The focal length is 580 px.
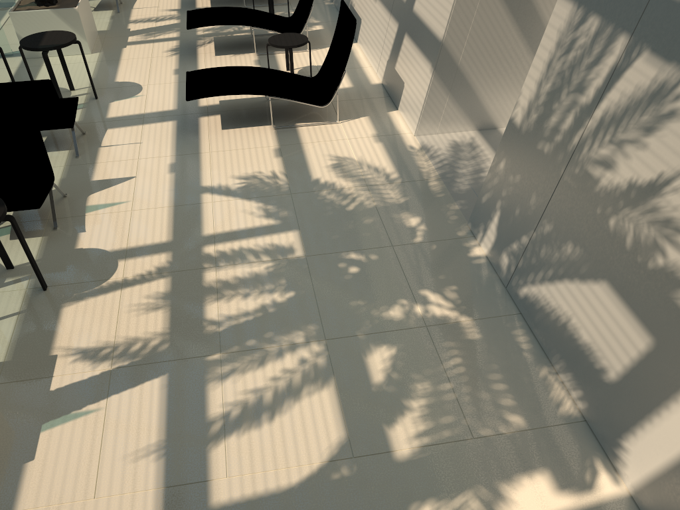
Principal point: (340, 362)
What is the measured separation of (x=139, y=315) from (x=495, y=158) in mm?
3388

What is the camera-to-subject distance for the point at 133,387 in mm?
4242

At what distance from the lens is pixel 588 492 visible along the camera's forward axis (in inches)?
141

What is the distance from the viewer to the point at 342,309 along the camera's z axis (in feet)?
15.8

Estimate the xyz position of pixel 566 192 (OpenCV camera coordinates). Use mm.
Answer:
(1647, -1233, 4204)

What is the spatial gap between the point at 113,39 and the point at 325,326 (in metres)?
8.01

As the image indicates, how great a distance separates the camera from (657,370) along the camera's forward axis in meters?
3.38

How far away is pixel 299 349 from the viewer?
4.49 m

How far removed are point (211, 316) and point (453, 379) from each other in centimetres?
203

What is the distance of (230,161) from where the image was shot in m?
6.64

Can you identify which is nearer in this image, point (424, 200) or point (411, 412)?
point (411, 412)

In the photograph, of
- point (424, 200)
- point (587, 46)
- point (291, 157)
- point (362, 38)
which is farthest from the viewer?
point (362, 38)

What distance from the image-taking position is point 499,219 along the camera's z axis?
16.7 feet

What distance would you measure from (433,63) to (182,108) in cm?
335

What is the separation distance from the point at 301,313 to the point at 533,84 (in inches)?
103

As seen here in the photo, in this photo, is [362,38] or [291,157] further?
[362,38]

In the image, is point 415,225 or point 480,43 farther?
point 480,43

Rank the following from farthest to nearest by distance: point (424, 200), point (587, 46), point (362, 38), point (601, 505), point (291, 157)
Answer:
point (362, 38) → point (291, 157) → point (424, 200) → point (587, 46) → point (601, 505)

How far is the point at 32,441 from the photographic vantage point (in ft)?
12.8

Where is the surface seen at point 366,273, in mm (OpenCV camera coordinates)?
(233, -789, 5146)

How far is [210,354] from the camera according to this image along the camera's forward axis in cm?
446

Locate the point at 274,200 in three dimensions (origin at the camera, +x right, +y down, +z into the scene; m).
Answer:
(-0.68, -1.69, 6.03)

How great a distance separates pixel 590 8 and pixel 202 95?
4.43 meters
